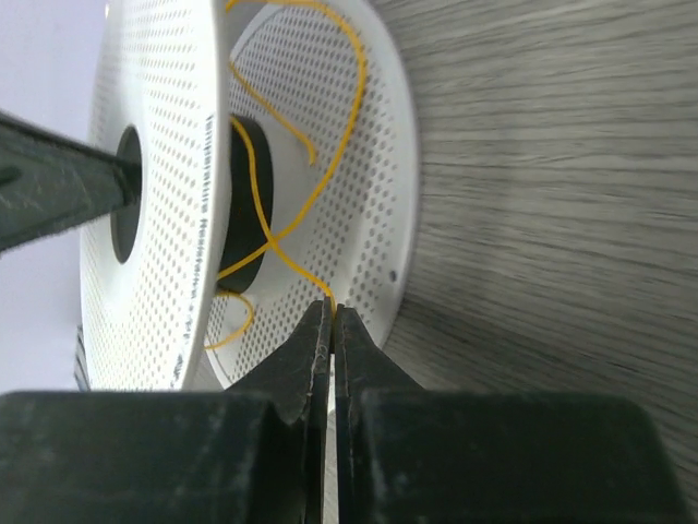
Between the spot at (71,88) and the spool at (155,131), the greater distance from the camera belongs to the spot at (71,88).
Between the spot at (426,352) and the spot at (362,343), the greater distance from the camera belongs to the spot at (426,352).
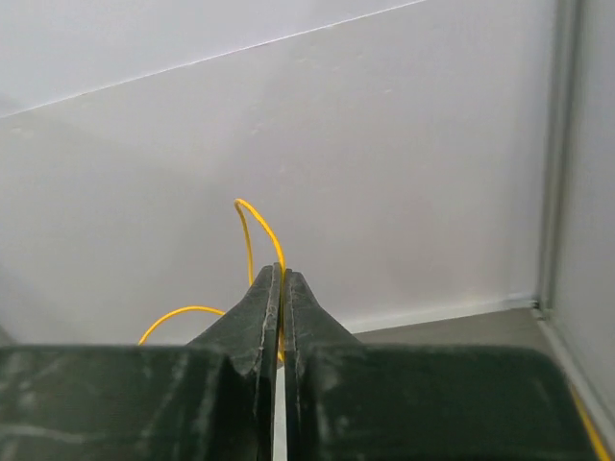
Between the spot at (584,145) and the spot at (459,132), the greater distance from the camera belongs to the spot at (459,132).
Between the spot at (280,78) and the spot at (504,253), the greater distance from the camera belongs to the spot at (504,253).
